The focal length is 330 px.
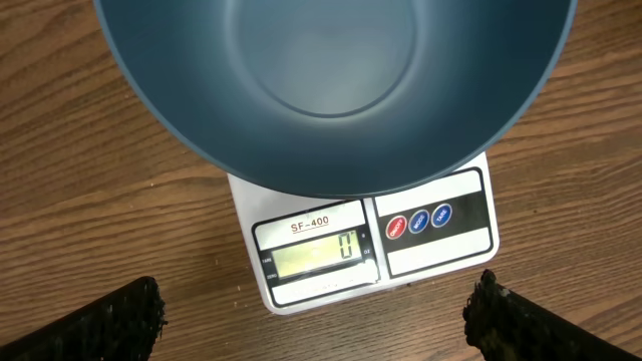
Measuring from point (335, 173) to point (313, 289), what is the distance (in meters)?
0.096

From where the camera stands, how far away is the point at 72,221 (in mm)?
208

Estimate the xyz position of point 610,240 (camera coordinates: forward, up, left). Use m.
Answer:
(0.222, -0.040, -0.198)

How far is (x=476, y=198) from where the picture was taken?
19.8 cm

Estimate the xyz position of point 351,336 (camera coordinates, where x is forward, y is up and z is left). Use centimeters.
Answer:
(21.7, -10.4, -2.0)

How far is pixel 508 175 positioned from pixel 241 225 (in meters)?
0.177

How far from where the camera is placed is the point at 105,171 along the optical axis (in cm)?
20.8

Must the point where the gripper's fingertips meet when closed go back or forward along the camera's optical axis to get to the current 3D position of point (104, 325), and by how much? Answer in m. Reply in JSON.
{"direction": "back", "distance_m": 0.023}

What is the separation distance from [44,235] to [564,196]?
1.131 feet

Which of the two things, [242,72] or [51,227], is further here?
[51,227]

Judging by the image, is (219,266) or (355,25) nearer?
(355,25)

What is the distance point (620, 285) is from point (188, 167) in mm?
304

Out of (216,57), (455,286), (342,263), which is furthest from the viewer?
(455,286)

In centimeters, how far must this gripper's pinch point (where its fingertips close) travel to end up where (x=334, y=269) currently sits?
10.6

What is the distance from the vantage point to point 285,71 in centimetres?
17.9

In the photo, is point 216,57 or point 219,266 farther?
point 219,266

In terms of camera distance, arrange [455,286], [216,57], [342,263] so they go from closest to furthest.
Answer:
[216,57]
[342,263]
[455,286]

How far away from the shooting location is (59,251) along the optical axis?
8.19 inches

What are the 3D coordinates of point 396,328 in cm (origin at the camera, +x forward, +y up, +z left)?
(21.9, -9.9, -5.0)

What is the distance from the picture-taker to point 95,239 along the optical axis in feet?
0.685

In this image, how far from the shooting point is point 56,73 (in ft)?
0.672

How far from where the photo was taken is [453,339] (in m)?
0.220

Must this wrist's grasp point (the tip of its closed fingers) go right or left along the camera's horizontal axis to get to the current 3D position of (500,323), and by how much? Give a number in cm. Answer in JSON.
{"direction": "right", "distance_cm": 4.7}

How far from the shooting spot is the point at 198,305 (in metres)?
0.213

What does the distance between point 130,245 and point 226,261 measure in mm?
62

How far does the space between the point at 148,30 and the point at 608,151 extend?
0.282m

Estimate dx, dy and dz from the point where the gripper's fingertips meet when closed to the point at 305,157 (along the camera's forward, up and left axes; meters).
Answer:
(0.059, 0.045, 0.007)
